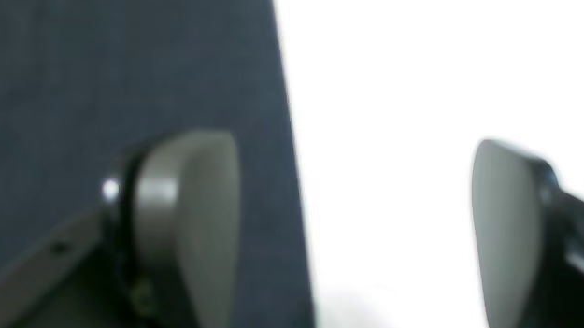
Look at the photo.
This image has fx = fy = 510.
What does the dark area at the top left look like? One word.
Fabric
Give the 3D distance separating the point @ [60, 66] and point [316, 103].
Around 8.9 cm.
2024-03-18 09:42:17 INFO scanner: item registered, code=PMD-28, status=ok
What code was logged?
PMD-28
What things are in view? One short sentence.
A dark, cloth-like area, a bright white area and two gripper fingers are in view.
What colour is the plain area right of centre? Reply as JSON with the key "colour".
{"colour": "white"}
